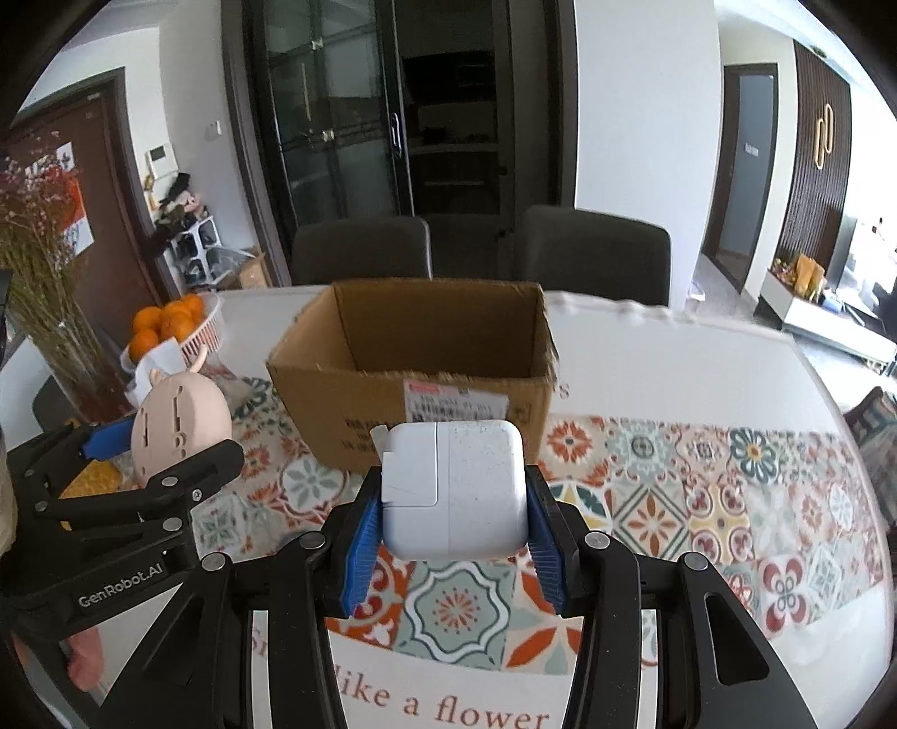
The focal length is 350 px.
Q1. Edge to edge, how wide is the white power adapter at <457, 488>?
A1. 4.4 centimetres

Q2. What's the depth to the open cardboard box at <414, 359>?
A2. 42.4 centimetres

